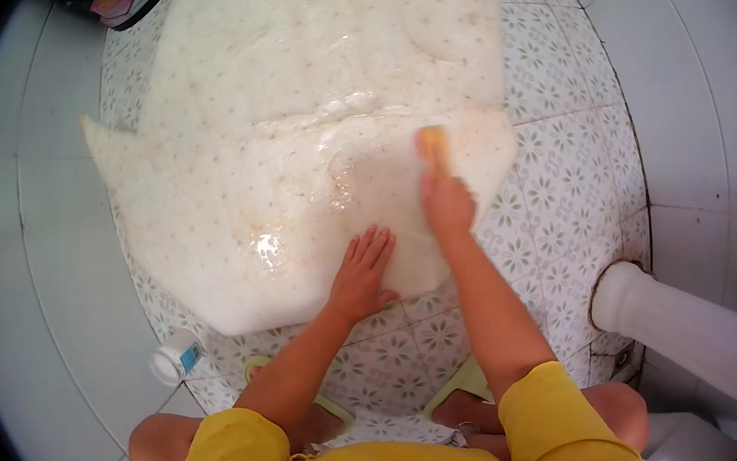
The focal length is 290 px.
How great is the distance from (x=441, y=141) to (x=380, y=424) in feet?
2.065

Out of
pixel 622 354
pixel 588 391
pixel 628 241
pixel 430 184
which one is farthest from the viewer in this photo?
pixel 622 354

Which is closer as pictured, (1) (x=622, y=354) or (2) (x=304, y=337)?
(2) (x=304, y=337)

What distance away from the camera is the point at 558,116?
490 millimetres

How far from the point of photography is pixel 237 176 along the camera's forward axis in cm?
45.0

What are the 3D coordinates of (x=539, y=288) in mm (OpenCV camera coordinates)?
(370, 128, 531)

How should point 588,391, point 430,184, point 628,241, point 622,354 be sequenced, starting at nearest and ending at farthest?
point 588,391 → point 430,184 → point 628,241 → point 622,354

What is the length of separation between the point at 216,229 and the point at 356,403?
46.6 centimetres

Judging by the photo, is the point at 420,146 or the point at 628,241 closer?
the point at 420,146

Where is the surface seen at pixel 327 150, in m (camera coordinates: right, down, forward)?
(-0.069, -0.131, 0.451)

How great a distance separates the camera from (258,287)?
1.547 ft

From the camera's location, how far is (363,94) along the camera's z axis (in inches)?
16.82

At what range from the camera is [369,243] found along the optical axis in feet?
1.520

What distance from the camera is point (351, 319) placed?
408 mm

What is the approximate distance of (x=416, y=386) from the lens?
0.550m

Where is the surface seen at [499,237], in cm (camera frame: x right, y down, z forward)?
(25.3, 1.3, 51.3)

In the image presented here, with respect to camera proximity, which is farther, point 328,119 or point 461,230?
point 328,119

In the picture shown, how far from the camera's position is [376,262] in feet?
1.446

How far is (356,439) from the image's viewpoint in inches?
22.48

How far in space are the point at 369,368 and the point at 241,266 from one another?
1.062 feet

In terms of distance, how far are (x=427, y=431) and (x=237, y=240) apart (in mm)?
623

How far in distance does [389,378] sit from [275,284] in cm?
30.8

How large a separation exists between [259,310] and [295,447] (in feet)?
0.874
